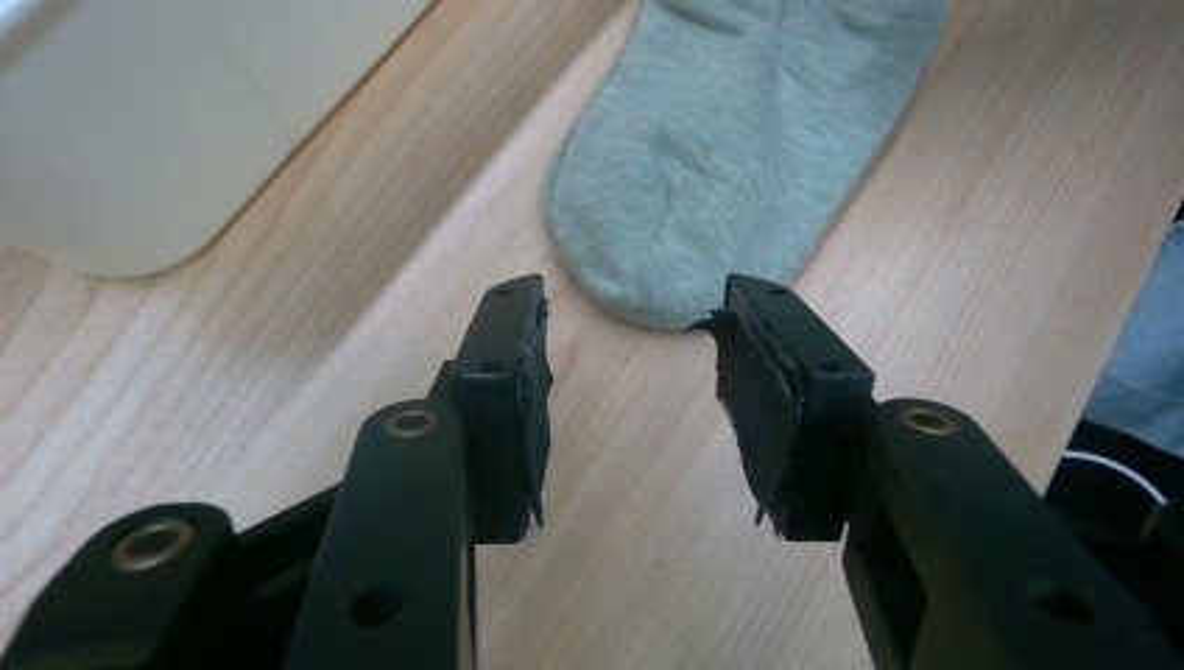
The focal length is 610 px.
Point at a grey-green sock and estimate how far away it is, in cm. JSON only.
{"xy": [733, 124], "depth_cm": 15.4}
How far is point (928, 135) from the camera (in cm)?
18.4
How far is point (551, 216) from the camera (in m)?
0.160
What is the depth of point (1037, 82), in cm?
19.2
